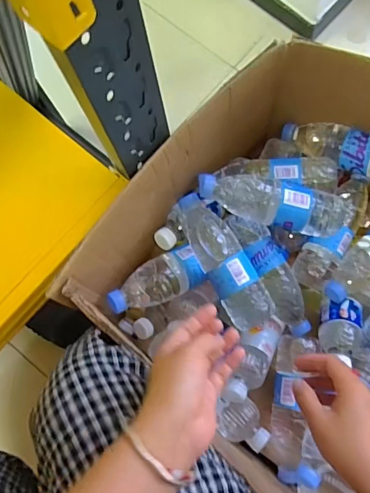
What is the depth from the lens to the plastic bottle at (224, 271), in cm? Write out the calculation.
Opposite edges: (189, 193), (259, 326)
True size across the view ≈ 22.0 cm
Size in the image = √((259 - 189)² + (326 - 193)²) = 150 px
Focal length ≈ 450 px
Depth = focal length × true size / size in the image = 450 × 22.0 / 150 = 66.0 cm
